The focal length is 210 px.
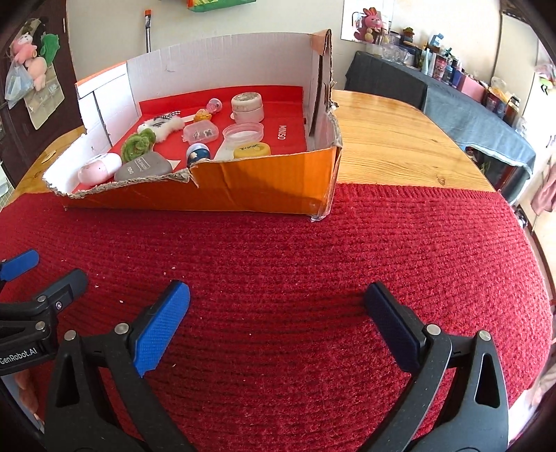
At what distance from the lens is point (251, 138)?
0.652ft

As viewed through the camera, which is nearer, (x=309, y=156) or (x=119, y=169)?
(x=309, y=156)

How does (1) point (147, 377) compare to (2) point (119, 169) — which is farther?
(2) point (119, 169)

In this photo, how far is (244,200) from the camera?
123mm

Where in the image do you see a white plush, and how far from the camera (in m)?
(163, 126), 0.212 m

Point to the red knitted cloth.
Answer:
[312,264]

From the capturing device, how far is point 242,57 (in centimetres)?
21.6

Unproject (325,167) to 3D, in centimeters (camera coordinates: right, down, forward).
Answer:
(2.5, -2.8, 10.6)

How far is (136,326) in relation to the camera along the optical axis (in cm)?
6.3

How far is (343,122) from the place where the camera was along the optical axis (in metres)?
0.252

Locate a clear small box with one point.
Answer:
(201, 132)

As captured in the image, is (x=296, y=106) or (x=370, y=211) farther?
(x=296, y=106)

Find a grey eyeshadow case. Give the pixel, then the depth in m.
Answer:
(144, 167), 0.144 m

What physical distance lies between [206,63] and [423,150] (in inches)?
12.37

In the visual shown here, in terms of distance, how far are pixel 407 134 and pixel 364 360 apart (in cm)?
29.6

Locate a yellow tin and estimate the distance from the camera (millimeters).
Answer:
(251, 150), 158 millimeters

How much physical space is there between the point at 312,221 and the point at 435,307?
102 mm

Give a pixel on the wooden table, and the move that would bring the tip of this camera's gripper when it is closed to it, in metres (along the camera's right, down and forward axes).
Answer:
[389, 138], offset (0.143, -0.143, 0.104)

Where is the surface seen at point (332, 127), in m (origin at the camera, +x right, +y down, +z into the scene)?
(0.036, -0.059, 0.123)

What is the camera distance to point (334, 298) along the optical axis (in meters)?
0.108

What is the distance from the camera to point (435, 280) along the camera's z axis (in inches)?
4.33

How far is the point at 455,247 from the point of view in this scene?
0.410 ft

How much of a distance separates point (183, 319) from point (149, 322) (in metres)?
0.034
